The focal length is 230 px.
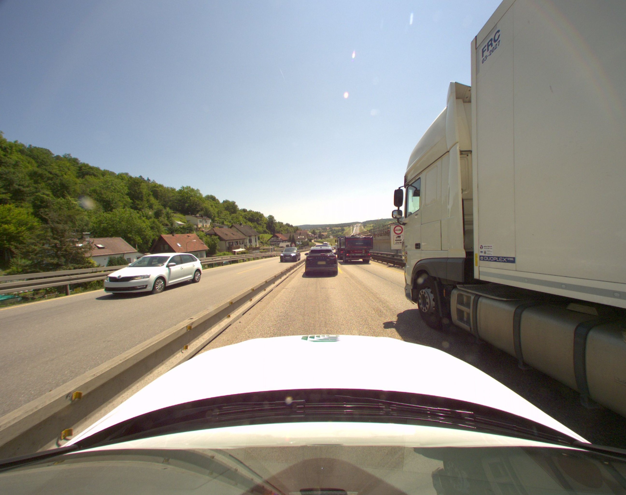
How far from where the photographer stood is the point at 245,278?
12.3 meters

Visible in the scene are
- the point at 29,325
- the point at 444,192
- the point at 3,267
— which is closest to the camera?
the point at 444,192

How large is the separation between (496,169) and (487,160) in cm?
21

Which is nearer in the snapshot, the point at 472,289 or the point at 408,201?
the point at 472,289

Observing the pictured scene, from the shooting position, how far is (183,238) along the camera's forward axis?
6074 centimetres

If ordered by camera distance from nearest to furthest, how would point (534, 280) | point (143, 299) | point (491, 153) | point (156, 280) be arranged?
point (534, 280) → point (491, 153) → point (143, 299) → point (156, 280)

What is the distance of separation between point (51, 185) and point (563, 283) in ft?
320

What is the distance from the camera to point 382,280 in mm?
10578

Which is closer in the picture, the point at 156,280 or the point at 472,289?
the point at 472,289

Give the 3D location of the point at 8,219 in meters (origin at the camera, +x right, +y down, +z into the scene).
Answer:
(-48.52, -4.13, 36.74)

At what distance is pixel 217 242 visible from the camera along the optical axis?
7160 centimetres

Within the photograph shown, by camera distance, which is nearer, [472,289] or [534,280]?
[534,280]

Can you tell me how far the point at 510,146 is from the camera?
7.52ft

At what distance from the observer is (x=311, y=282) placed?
1012 cm

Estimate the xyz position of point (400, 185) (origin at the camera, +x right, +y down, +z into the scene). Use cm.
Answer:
(177, -128, 498)

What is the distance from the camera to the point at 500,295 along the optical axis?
2.70 m

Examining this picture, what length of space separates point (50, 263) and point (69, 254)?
271cm

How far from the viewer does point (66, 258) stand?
98.6 feet

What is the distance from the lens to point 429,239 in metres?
4.17

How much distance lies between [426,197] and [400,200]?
0.99 meters

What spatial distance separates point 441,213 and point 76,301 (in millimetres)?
10683

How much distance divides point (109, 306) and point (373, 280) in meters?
9.25

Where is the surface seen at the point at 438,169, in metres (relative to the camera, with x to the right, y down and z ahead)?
(2.02, -1.25, 3.90)
